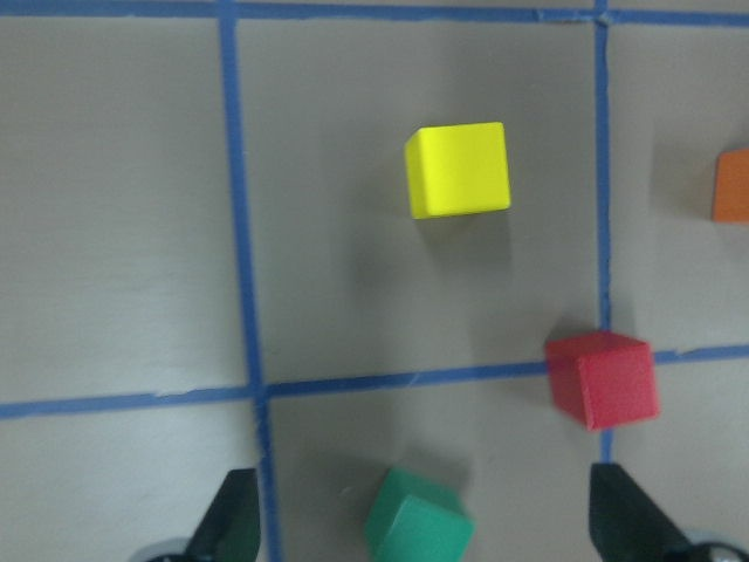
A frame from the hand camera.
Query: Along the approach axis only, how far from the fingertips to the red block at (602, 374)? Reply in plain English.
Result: The forward offset of the red block at (602, 374) from the gripper's fingertips along the gripper's axis is 198 millimetres.
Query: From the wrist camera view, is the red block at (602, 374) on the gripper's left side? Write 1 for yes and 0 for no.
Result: 0
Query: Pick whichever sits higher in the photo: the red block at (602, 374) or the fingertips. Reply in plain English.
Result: The red block at (602, 374) is higher in the photo.
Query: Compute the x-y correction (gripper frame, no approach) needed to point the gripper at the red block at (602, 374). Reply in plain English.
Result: The alignment correction needed for the red block at (602, 374) in the tool frame is 134 millimetres right and 25 millimetres down.
